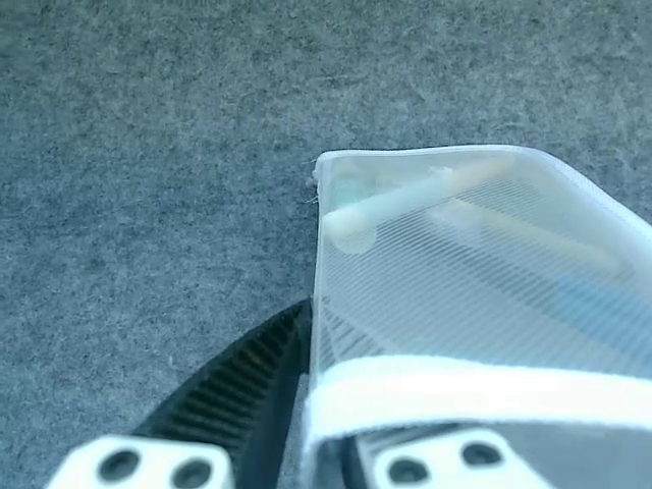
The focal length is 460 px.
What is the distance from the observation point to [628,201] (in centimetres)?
26.8

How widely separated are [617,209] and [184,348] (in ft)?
0.860

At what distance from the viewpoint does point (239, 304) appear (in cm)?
27.1

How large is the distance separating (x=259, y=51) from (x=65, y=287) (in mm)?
183

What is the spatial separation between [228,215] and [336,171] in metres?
0.069

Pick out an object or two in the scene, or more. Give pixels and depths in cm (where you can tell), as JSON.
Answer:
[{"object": "pouch", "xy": [479, 295]}, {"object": "pale green pen", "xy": [397, 203], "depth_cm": 25.3}]

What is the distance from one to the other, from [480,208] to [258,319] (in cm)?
14.1

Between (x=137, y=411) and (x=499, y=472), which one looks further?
(x=137, y=411)

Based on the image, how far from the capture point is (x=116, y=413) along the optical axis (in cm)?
26.9

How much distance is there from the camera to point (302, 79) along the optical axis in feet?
0.915

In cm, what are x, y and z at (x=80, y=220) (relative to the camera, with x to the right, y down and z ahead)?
(-14.5, -1.7, 27.6)

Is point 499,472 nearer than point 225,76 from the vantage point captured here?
Yes

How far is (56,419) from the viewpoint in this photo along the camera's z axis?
10.62 inches

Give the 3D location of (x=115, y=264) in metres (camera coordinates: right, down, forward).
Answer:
(-0.124, 0.009, 0.274)

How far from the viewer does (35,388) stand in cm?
27.1

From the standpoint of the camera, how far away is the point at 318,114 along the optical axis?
0.910 feet

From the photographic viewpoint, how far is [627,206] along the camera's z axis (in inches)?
10.55
